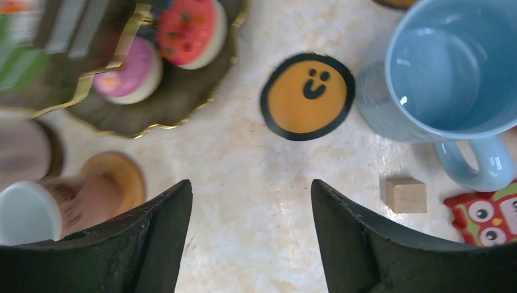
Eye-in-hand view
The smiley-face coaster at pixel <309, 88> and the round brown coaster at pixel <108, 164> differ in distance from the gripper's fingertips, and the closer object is the smiley-face coaster.
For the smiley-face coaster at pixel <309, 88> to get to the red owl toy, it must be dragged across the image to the right.
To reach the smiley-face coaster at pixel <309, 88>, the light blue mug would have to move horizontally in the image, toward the left.
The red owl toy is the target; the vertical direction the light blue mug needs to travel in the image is down.
